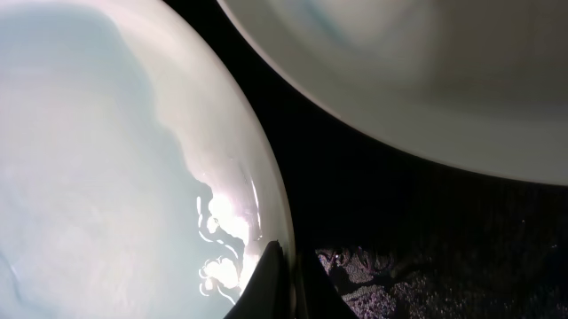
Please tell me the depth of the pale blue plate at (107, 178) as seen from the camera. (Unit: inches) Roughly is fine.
4 in.
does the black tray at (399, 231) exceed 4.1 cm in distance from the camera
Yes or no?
Yes.
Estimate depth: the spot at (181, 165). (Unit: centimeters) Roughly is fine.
10 cm.
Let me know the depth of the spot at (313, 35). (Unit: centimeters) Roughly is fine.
8 cm.
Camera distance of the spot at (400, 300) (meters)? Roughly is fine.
0.10 m.
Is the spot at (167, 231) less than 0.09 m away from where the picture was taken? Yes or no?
No.
